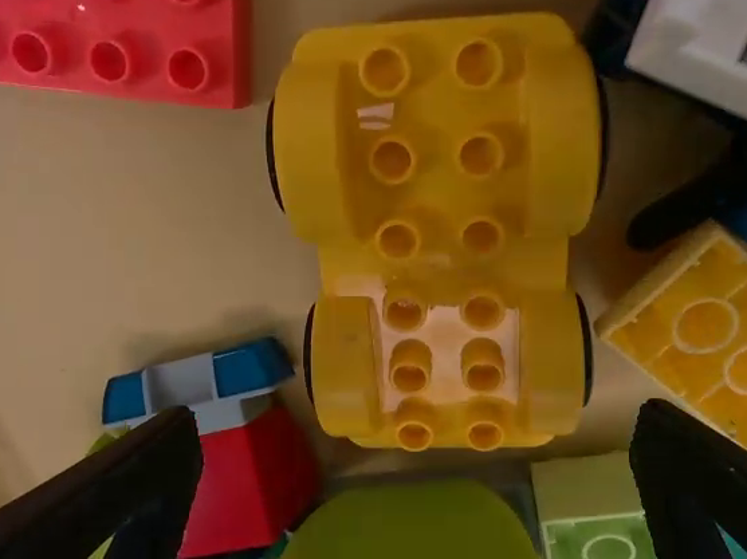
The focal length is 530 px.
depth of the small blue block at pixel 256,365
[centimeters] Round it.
Somewhere near 13 cm.
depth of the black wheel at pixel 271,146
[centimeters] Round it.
Somewhere near 10 cm.
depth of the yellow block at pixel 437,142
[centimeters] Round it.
Somewhere near 10 cm.
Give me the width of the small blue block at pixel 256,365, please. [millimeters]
I'd put it at 12 mm.
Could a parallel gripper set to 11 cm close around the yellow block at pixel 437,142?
yes
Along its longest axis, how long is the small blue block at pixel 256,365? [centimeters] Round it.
About 2 cm, I think.
